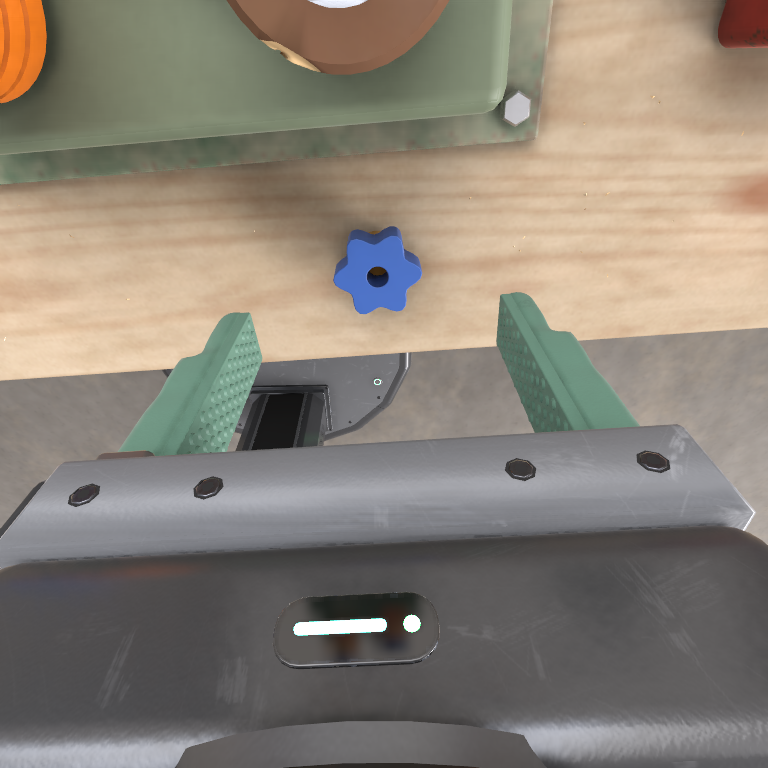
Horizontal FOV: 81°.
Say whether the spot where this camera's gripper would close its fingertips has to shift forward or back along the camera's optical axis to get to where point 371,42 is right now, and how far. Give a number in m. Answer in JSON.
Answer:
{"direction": "back", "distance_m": 0.061}

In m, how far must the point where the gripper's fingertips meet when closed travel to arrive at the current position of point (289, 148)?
0.111

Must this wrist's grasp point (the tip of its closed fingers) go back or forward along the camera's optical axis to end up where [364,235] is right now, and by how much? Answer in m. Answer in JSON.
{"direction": "forward", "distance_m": 0.058}

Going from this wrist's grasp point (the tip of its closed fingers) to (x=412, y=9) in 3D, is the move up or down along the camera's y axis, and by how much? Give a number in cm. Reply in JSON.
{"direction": "up", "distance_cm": 6.1}

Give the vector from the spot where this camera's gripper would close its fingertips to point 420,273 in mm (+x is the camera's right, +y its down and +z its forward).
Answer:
(21, -34, 60)

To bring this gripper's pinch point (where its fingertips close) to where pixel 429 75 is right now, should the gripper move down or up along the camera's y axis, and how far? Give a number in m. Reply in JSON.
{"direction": "up", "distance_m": 0.084}

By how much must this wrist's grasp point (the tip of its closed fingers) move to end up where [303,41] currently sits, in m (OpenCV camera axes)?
(-0.015, -0.057, -0.062)

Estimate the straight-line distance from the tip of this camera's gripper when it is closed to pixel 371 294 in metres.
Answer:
0.071

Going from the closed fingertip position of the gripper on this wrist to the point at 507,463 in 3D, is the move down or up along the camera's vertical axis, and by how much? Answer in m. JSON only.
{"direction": "down", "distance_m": 0.033}

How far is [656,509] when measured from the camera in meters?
0.063

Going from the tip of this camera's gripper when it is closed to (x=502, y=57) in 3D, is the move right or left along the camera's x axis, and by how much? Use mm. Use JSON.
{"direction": "right", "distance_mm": 42}

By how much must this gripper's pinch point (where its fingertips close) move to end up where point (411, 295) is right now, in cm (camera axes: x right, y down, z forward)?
(1.9, -3.2, 10.2)

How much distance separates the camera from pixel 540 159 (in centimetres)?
22.3

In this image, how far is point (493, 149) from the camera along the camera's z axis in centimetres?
22.0

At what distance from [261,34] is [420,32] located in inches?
1.41

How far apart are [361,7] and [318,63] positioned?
0.047ft

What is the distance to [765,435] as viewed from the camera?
1.447m

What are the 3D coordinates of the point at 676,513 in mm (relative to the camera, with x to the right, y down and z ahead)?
(41, 18, 63)

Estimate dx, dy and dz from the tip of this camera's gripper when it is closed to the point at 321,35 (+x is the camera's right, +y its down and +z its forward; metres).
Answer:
(-0.011, -0.058, -0.062)

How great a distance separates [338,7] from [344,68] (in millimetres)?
11
